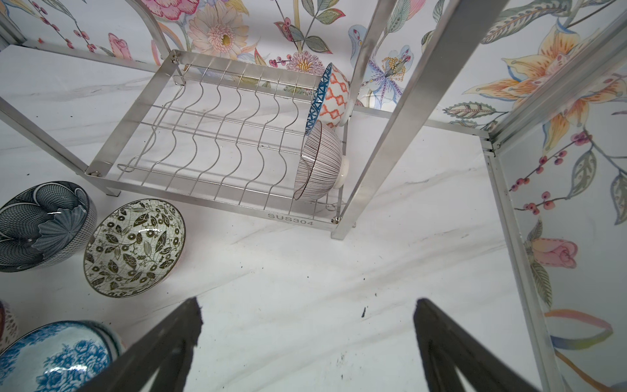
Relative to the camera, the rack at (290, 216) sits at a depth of 0.313 meters.
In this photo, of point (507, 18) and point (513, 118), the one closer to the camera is point (507, 18).
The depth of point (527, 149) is 0.451 meters.
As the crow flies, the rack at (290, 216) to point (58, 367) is 0.297 meters.
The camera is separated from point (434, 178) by 0.423 meters.
